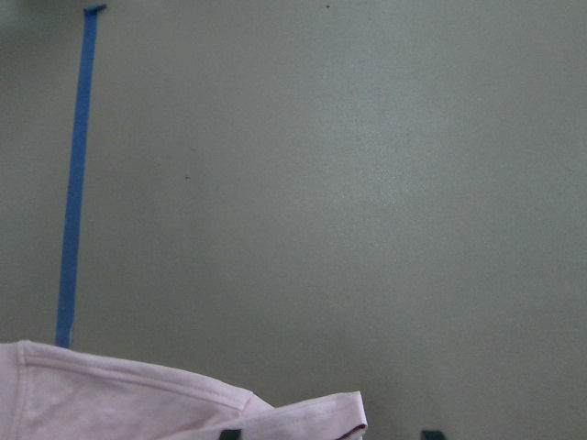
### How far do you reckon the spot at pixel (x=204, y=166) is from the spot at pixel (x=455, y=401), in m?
0.207 m.

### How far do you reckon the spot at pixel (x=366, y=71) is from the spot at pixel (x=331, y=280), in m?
0.159 m.

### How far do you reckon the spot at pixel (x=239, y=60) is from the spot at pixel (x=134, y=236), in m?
0.151 m.

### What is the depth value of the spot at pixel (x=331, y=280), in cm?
25.5 cm.

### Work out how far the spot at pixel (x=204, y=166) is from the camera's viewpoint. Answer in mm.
285 mm.

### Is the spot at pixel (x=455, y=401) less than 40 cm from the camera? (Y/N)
Y.

